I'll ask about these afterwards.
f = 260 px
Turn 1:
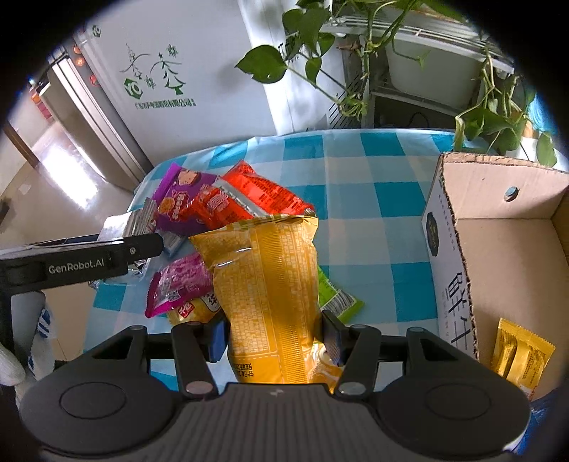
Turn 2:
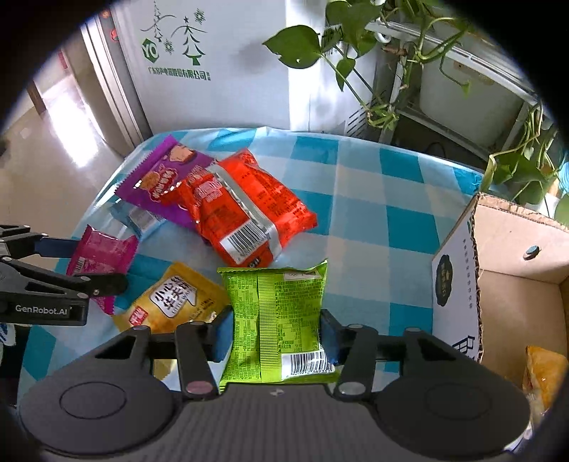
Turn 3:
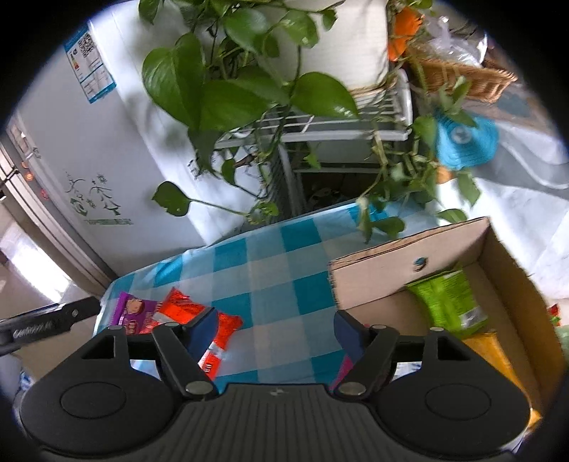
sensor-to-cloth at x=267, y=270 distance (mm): 363
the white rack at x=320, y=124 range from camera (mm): 276
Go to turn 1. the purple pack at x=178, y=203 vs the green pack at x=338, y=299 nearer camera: green pack
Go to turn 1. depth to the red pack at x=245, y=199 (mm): 240
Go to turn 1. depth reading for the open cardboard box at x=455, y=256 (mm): 152
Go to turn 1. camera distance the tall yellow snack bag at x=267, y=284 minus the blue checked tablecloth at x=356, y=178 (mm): -184
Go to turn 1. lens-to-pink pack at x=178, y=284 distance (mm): 216
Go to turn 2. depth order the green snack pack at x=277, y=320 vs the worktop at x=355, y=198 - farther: worktop
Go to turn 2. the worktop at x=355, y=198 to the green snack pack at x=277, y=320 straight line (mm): 173
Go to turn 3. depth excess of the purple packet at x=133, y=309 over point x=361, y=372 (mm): 243
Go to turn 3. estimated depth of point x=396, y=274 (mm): 244
